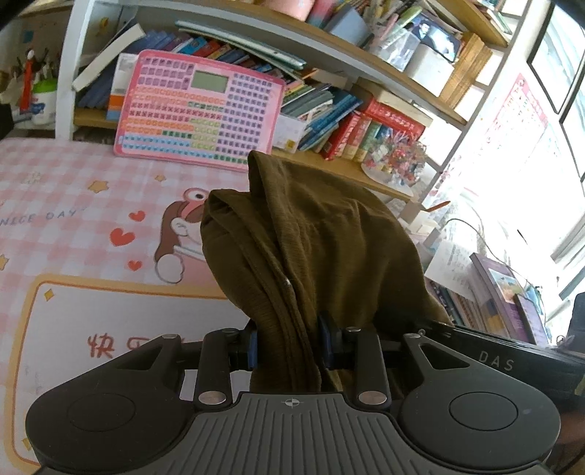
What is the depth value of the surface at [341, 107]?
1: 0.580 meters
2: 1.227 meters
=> 1
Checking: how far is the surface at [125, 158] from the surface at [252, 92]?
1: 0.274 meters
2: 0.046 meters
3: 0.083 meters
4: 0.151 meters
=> 1
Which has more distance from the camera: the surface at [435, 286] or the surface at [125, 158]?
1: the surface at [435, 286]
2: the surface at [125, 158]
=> 1
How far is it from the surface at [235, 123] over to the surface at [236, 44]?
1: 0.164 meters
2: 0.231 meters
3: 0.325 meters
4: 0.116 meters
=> 1
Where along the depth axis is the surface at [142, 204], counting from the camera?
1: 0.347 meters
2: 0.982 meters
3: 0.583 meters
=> 1
